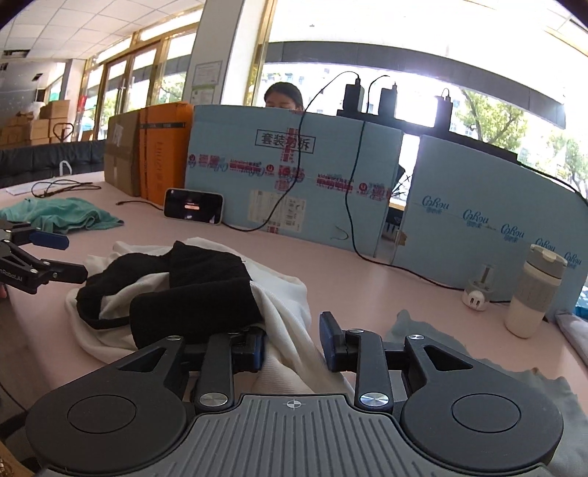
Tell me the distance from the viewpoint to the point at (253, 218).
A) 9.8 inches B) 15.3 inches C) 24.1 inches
C)
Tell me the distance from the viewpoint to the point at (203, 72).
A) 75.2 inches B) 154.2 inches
A)
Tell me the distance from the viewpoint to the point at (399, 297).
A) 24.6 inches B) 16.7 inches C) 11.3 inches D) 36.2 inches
B)
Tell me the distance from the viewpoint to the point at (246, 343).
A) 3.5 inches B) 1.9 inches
A)
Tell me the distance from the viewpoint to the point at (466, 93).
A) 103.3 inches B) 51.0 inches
A)
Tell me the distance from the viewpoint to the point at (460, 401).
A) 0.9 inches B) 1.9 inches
B)
